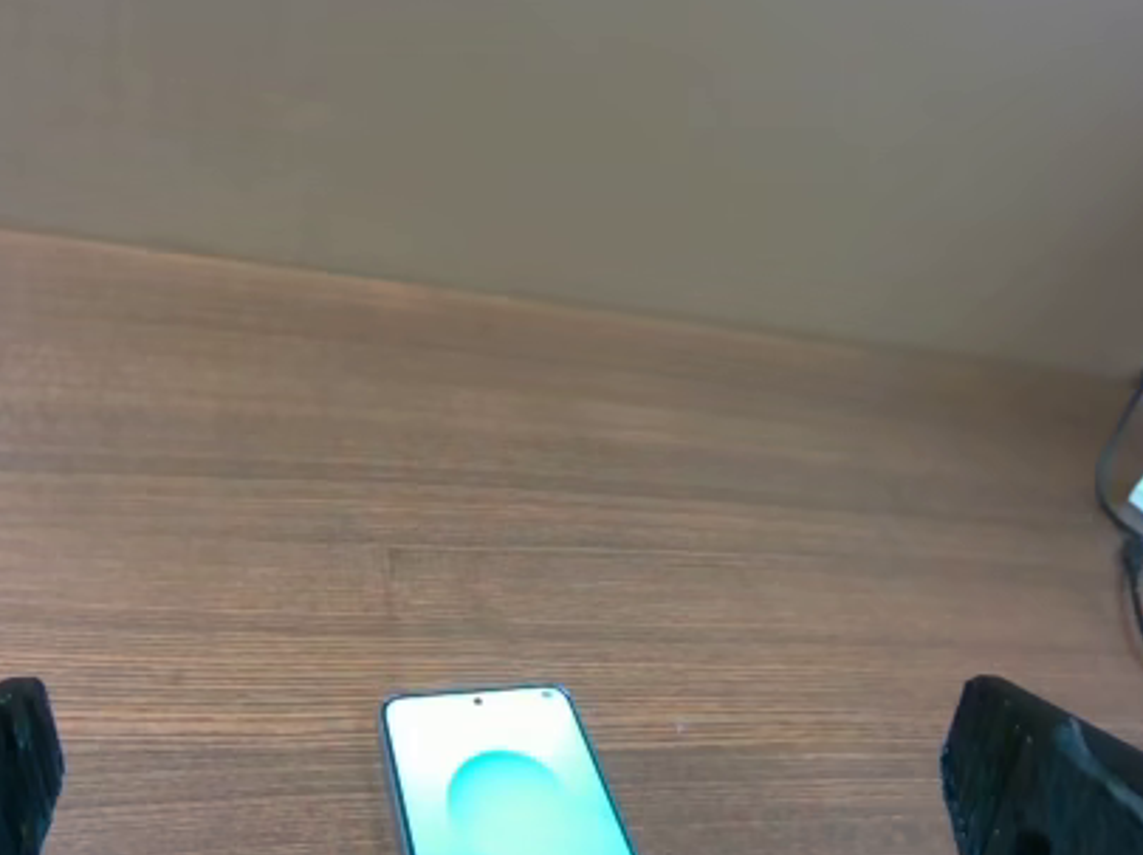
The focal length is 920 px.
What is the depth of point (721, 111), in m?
0.611
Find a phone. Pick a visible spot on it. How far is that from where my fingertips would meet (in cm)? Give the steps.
Where the fingertips would meet: pixel (501, 726), depth ≈ 9.5 cm
Phone: pixel (517, 842), depth ≈ 27.4 cm
Forward = object depth - fingertip depth = 27.4 - 9.5 = 17.9 cm
Right of the fingertips ≈ 0.3 cm
Down from the fingertips ≈ 9.9 cm
Total distance = √(forward² + right² + down²) = √(17.9² + 0.3² + 9.9²) = 20.5 cm
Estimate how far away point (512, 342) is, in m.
0.586
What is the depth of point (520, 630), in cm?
36.4
